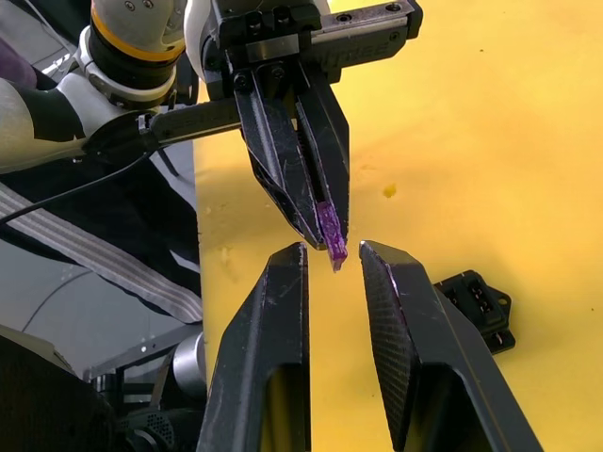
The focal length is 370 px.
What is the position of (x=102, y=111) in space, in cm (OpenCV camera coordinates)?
(-15.3, -8.6, 27.1)

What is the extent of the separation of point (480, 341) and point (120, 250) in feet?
3.023

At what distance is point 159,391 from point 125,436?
0.100 meters

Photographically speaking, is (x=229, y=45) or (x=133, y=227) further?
(x=133, y=227)

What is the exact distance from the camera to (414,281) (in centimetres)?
7.3

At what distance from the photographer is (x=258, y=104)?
0.136 metres

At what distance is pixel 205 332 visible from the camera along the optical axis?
12.12 inches

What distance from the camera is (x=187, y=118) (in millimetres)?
154

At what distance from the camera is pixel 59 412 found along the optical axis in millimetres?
241

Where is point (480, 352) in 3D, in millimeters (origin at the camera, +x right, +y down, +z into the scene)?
(31, 22, 62)

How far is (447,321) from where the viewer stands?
6.5 cm

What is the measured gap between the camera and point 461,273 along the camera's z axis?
0.230 m

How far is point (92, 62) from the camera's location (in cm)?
25.4

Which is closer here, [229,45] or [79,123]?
[229,45]

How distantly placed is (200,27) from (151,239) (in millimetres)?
836

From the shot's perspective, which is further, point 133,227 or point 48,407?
point 133,227

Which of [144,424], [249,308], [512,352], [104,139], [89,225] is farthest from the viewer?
[89,225]

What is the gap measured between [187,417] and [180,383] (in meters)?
0.053

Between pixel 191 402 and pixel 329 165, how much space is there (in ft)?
1.334

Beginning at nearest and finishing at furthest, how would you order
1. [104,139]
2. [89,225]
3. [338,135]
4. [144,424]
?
[338,135]
[104,139]
[144,424]
[89,225]

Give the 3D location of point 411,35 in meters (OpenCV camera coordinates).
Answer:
(0.047, -0.082, 0.155)

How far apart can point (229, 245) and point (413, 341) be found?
0.298 m

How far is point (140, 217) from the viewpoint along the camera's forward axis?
90.0 cm
